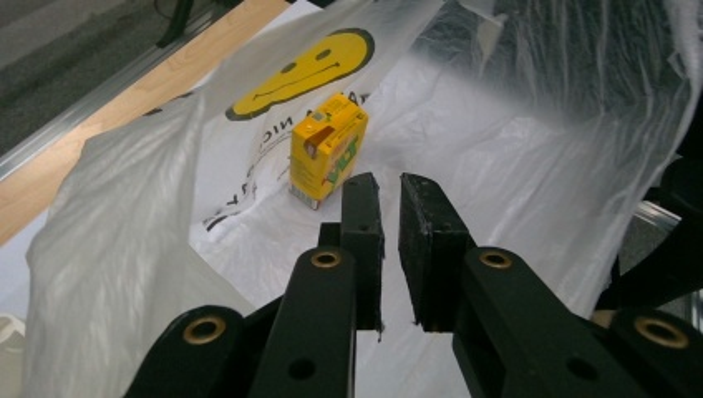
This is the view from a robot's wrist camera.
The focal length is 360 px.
Which is farther from the spot the photo was taken from, the point at x=133, y=37 or the carton?
Answer:
The point at x=133, y=37 is farther.
